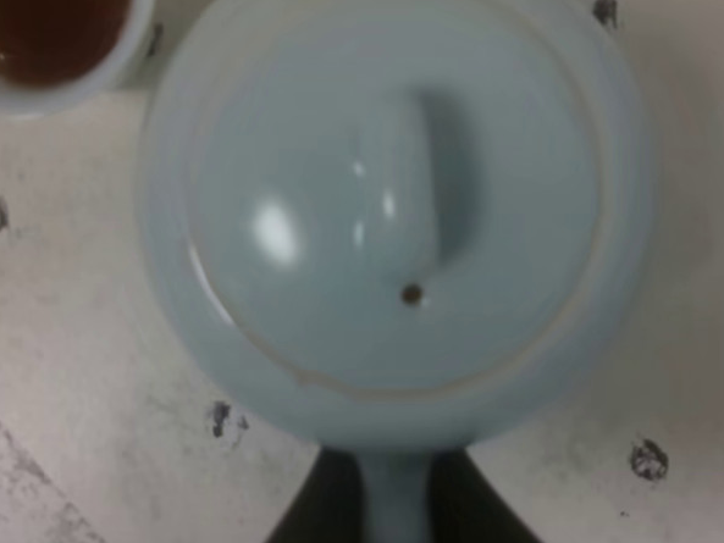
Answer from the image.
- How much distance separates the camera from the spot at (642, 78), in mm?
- 185 millimetres
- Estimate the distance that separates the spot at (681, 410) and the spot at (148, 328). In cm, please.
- 14 centimetres
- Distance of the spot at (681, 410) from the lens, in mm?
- 185 millimetres
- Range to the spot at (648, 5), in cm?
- 18 centimetres
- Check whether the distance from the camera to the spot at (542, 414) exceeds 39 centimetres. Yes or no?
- no
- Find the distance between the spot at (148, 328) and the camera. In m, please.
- 0.19 metres
